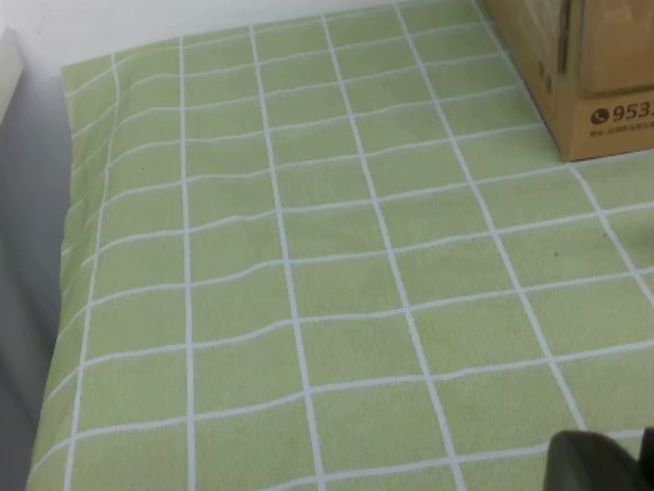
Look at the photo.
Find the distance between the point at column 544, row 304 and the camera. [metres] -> Looks like 0.376 metres.
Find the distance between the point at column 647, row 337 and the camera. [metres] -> Looks like 0.357 metres.
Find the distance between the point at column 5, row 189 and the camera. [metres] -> Looks like 0.691 metres.
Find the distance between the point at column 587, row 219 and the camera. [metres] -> Looks like 0.414 metres.
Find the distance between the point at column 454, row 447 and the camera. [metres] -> Looks like 0.325 metres.
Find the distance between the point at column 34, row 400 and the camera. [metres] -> Looks like 0.710 metres.
